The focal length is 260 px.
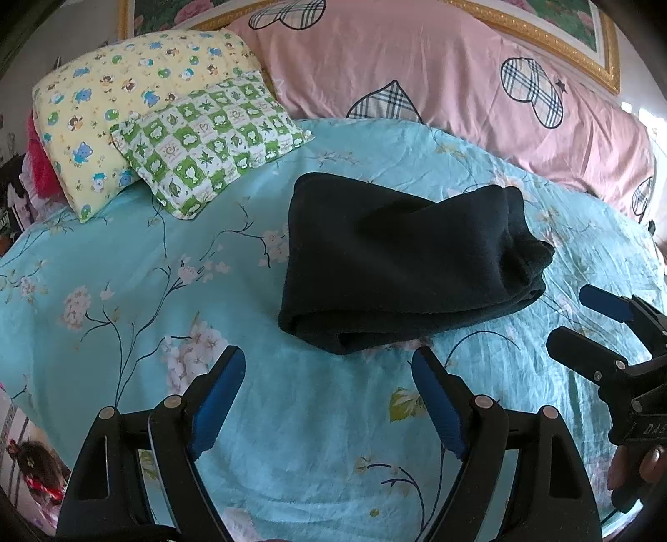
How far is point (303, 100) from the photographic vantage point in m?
0.495

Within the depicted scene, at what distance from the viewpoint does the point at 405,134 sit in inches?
17.64

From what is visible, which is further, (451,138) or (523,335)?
(451,138)

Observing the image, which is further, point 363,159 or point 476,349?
point 363,159

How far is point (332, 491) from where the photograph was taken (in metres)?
0.113

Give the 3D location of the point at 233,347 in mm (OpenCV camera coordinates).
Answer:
(-44, 32, 109)

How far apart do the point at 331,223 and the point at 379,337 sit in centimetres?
8.8

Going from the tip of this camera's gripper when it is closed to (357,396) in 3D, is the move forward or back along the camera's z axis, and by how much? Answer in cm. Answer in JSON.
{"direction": "forward", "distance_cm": 2.7}

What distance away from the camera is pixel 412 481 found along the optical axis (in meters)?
0.115

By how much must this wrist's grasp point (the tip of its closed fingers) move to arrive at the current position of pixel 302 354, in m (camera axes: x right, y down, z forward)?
(-0.019, 0.020, 0.048)

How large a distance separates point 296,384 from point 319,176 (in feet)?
0.575

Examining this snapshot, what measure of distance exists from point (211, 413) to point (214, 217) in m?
0.288

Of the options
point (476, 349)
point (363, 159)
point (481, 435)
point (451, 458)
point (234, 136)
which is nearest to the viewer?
point (481, 435)

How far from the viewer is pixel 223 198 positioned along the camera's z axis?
343 mm

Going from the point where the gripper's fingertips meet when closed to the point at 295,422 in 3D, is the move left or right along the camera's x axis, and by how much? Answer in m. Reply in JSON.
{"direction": "left", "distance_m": 0.021}

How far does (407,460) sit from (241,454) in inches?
4.09

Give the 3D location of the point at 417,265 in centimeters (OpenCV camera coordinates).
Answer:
(5.9, -0.9, 16.4)

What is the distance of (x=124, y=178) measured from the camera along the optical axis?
303mm

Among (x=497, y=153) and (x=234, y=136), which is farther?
(x=497, y=153)

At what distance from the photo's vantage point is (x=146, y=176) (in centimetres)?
29.8

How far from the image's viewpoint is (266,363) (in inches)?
6.79

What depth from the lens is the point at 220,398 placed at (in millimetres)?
83

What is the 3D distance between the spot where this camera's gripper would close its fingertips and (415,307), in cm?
5.8

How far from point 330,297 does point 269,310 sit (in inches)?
3.19

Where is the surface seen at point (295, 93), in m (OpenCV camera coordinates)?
(-0.077, -0.435, 0.483)

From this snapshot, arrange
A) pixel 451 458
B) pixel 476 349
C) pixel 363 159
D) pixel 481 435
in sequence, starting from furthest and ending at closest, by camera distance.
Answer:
pixel 363 159 > pixel 476 349 > pixel 451 458 > pixel 481 435

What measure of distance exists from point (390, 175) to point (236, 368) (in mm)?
376
